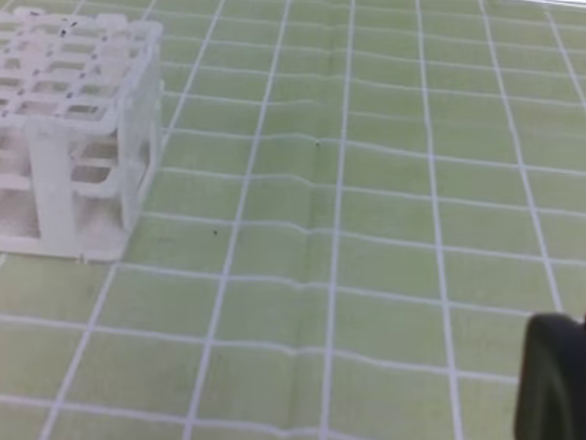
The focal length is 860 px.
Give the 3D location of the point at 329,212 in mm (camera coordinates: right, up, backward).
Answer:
(17, 4, -393)

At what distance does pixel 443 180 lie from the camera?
42.5cm

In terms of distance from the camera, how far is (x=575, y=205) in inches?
16.44

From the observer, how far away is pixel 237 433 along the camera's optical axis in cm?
28.4

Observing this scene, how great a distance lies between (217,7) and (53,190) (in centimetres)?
28.3

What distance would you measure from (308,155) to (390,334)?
13.0 cm

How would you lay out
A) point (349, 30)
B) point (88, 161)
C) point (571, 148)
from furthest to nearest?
point (349, 30), point (571, 148), point (88, 161)

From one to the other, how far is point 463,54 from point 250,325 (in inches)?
11.60

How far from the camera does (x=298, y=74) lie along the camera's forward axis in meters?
0.506

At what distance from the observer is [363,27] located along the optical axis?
572 millimetres

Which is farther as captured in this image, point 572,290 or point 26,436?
point 572,290

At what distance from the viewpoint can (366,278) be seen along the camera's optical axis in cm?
35.7

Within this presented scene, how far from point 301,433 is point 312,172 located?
0.163 m

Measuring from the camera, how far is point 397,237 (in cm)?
38.3

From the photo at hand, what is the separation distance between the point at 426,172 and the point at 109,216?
16.0cm

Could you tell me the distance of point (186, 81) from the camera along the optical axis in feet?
1.595

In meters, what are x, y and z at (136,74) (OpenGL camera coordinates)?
(-0.065, 0.060, -0.354)

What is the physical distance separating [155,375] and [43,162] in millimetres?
91

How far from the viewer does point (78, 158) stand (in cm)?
35.1

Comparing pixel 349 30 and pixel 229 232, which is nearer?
pixel 229 232

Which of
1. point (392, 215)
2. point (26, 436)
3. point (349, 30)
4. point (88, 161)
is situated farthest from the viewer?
point (349, 30)

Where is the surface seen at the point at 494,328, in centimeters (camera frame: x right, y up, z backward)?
(7.7, -4.2, -33.9)

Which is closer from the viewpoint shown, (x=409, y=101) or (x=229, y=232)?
(x=229, y=232)
